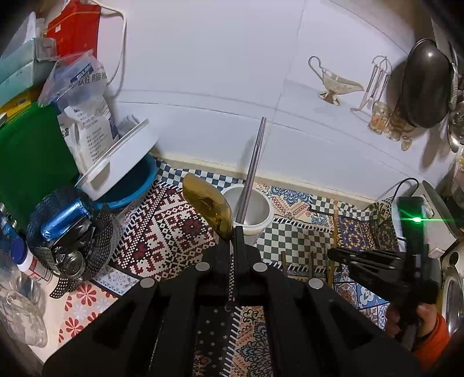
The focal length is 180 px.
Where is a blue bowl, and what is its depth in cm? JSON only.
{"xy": [136, 186], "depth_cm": 31.2}
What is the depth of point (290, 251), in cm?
32.7
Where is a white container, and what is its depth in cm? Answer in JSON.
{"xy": [116, 162], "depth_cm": 21.8}
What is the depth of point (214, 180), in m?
0.416
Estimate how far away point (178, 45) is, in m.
0.243
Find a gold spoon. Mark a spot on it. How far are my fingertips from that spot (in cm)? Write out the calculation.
Where the fingertips would meet: at (232, 233), depth ≈ 13.1 cm
Gold spoon: at (207, 201), depth ≈ 10.0 cm
Forward = object depth − fingertip depth = 10.0 − 13.1 = -3.1 cm
Right of the fingertips ≈ -1.4 cm
Down from the fingertips ≈ -2.6 cm
Distance = √(forward² + right² + down²) = √((-3.1)² + (-1.4)² + (-2.6)²) = 4.3 cm
